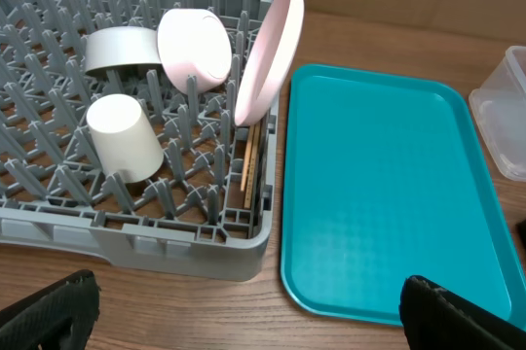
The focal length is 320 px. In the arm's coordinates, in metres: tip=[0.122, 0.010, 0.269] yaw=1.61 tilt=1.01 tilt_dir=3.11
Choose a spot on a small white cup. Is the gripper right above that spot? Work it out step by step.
Small white cup: at (128, 146)
Going straight down, the gripper lands at: (221, 345)
Error right in the picture ≈ -0.113 m
Error up in the picture ≈ 0.184 m
Picture right, in the arm's axes = (cos(yaw), sin(yaw)) = (cos(1.61), sin(1.61)) = (-0.039, 0.999)
Picture up, in the arm's axes = (-sin(yaw), cos(yaw)) = (-0.999, -0.039)
Move = error right × picture right + error up × picture up = -0.113 × (-0.039, 0.999) + 0.184 × (-0.999, -0.039) = (-0.179, -0.120) m
Goal = tip + move = (0.122, 0.010) + (-0.179, -0.120) = (-0.057, -0.110) m
Length of the move = √((-0.179)² + (-0.120)²) = 0.216 m
Lined up (within 0.02 m)? 0.216 ≥ 0.02, so no
